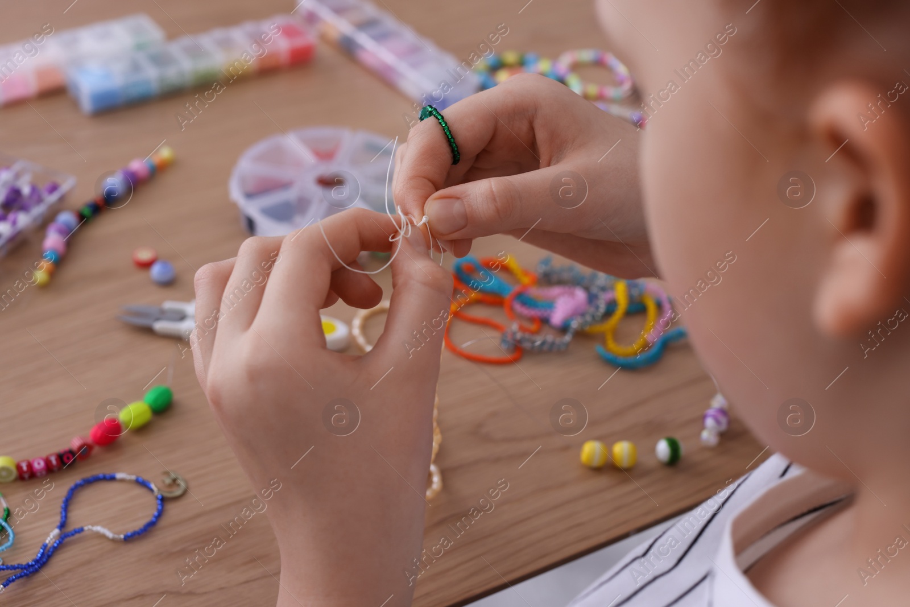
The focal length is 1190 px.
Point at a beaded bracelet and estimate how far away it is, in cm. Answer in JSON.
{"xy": [438, 434], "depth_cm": 45.6}
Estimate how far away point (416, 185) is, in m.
0.431
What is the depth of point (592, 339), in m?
0.500
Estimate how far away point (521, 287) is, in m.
0.514
